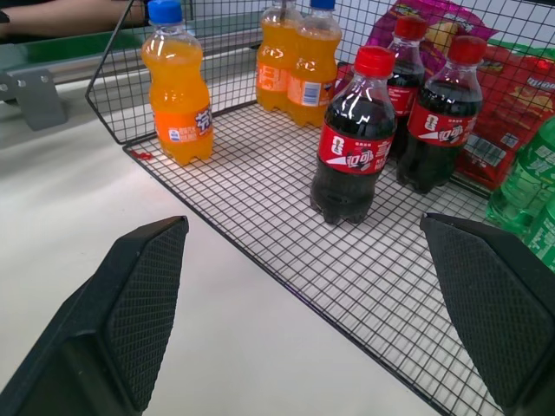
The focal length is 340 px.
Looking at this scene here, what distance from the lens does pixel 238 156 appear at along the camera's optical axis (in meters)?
0.416

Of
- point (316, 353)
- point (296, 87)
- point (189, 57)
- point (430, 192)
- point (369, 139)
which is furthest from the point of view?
point (296, 87)

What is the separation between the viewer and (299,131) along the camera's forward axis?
47.3 centimetres

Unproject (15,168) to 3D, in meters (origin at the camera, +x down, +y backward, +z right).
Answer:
(-0.042, -0.362, -0.276)

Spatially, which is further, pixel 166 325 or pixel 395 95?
pixel 395 95

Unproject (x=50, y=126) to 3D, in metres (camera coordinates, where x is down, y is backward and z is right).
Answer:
(-0.103, -0.428, -0.281)

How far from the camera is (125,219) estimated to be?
318mm

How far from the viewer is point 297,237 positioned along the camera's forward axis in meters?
0.322

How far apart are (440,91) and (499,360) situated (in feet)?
1.018

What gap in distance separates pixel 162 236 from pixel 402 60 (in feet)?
1.158

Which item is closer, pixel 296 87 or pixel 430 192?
pixel 430 192

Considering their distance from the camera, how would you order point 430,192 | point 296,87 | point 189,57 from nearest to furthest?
1. point 189,57
2. point 430,192
3. point 296,87

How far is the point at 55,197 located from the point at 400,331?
33.6cm

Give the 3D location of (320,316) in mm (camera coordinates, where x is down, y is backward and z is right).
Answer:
(83, -259, 36)

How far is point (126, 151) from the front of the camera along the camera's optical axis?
40.2 centimetres

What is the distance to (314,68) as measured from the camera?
1.402ft

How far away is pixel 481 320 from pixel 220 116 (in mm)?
462

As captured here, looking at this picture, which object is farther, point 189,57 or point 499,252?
point 189,57

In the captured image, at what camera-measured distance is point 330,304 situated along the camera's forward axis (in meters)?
0.266

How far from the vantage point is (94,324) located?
0.057m

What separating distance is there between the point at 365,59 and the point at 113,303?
25.5 cm

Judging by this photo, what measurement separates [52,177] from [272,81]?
0.297 metres

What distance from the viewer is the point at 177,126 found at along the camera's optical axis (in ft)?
1.163
